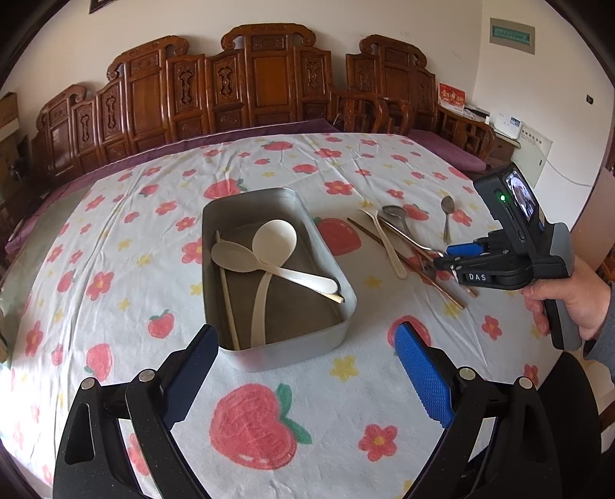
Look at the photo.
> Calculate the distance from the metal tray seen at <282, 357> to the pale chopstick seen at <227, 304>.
0.091 metres
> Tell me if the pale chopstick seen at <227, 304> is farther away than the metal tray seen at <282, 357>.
yes
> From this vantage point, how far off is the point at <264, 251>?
0.272 metres
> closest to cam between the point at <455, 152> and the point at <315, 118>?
the point at <455, 152>
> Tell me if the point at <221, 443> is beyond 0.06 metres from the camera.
yes
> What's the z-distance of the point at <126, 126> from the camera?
0.867 metres
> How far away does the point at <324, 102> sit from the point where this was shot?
1.125 metres
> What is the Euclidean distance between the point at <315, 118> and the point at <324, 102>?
0.112 metres
